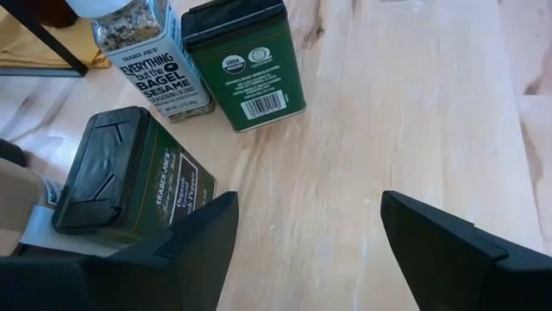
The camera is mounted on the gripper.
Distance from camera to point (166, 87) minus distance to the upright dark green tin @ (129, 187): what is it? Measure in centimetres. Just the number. 8.6
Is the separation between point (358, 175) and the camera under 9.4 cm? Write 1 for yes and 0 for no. 0
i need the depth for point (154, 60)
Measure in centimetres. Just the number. 17.6
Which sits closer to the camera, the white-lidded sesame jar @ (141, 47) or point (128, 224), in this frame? point (128, 224)
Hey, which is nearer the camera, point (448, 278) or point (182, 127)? point (448, 278)
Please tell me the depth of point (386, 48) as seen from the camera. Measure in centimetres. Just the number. 22.1
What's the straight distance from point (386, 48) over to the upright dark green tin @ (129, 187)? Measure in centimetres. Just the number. 20.8
